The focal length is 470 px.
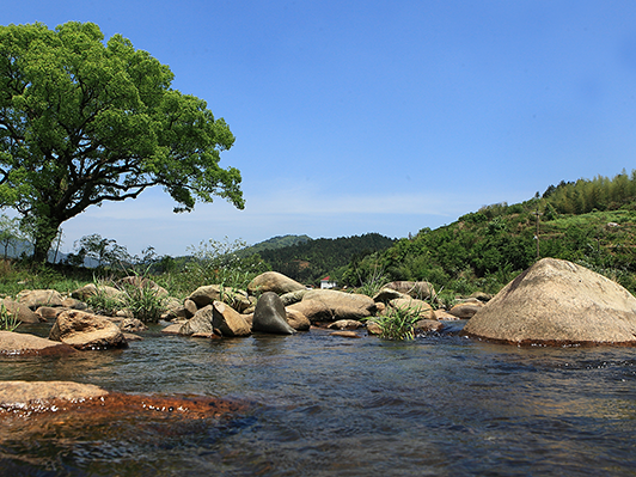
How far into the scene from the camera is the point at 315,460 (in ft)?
8.91

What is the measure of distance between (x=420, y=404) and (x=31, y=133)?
856 inches

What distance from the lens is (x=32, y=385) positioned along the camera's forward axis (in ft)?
12.9

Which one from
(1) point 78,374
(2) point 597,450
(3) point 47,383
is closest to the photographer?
(2) point 597,450

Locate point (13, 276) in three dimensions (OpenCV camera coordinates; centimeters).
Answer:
(-1134, 144, 1783)

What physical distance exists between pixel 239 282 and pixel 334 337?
242 inches

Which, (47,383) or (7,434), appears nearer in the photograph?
(7,434)

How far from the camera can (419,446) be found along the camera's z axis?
9.52 feet

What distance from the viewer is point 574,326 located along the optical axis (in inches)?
288

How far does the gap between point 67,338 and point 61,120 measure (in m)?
16.5

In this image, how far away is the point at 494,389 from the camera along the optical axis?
436 cm

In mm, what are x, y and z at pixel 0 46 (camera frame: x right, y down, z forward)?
(-13180, -8000, 19914)

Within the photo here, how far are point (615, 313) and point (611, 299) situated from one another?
413 millimetres

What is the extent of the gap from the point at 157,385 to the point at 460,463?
3187 mm

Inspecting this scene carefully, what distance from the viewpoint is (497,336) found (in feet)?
26.0

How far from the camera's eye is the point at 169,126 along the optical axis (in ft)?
78.6

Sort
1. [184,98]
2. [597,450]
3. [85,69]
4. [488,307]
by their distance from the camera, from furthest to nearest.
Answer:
[184,98] > [85,69] > [488,307] > [597,450]

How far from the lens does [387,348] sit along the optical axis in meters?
7.35

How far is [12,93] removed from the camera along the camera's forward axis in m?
20.9

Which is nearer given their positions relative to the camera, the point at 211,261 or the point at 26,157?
the point at 211,261

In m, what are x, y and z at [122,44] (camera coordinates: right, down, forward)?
(-9.54, -9.47, 23.21)

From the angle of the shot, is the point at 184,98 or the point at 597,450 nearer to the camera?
the point at 597,450

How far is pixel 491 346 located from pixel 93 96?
67.3 feet
